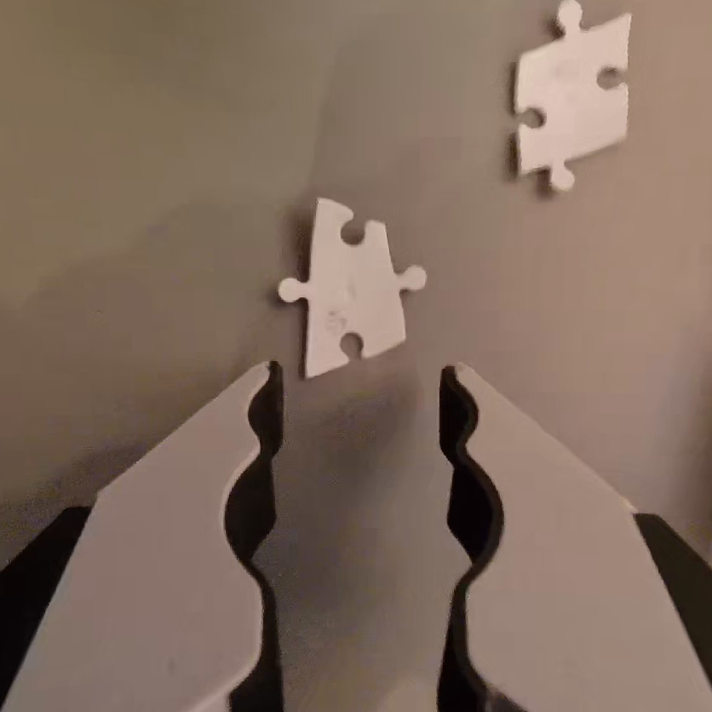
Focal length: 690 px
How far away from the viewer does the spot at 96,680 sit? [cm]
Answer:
About 6.7 centimeters.
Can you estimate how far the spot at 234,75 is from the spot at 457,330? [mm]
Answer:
I'd say 79 millimeters.
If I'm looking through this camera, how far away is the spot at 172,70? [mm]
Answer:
170 millimeters.
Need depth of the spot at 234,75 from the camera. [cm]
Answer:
It's about 17.0 centimeters away.
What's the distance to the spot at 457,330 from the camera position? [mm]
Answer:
About 168 millimeters.
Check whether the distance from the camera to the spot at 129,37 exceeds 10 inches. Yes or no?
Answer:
no
